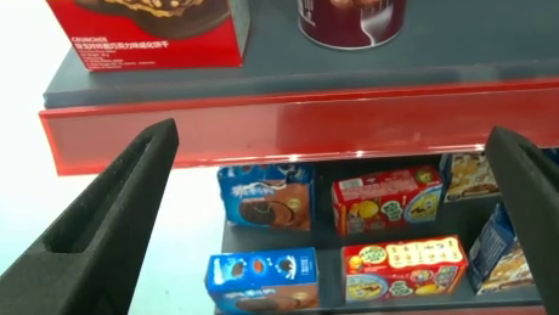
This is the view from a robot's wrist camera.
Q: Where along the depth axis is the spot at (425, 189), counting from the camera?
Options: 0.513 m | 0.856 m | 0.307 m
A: 0.513 m
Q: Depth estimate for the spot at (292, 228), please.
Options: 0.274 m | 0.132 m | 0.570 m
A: 0.570 m
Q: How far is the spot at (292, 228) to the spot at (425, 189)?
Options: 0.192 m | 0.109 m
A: 0.192 m
